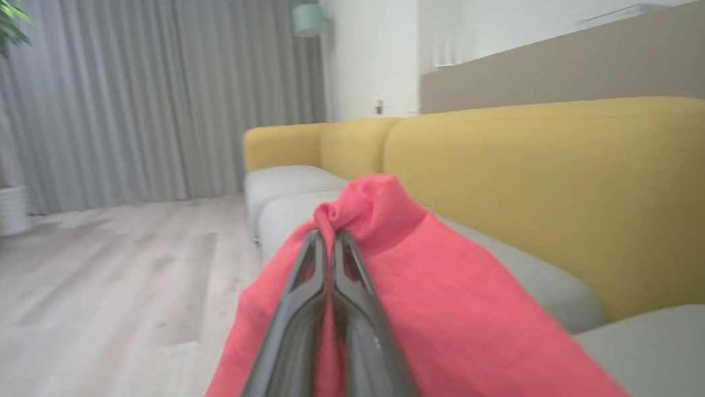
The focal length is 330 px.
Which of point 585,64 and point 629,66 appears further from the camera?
point 585,64

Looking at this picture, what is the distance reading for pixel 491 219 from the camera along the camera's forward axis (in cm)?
94.9

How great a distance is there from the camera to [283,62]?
3.41 metres

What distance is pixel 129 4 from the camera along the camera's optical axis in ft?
9.29

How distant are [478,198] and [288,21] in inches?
123.88

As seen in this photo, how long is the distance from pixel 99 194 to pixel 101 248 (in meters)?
1.50

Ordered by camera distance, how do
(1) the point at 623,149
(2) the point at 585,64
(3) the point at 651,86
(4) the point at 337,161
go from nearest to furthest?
(1) the point at 623,149
(3) the point at 651,86
(2) the point at 585,64
(4) the point at 337,161

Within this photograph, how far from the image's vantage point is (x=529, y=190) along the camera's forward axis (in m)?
0.82

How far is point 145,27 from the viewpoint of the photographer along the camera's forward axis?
290.9 centimetres

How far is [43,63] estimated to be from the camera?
2.66 meters

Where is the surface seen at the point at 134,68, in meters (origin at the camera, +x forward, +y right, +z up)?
(2.931, -2.043, 1.227)

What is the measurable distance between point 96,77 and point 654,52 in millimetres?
3765

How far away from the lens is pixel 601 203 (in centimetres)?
66.4

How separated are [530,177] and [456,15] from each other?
1.46 metres

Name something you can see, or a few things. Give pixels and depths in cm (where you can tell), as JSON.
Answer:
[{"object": "cloth", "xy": [446, 321]}, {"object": "yellow backrest", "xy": [567, 186], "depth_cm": 73.0}]

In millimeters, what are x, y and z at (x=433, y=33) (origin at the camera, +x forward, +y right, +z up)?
(1875, 447, 914)

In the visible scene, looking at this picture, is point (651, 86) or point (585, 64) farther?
point (585, 64)

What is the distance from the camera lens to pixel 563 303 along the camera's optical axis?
59.3 centimetres
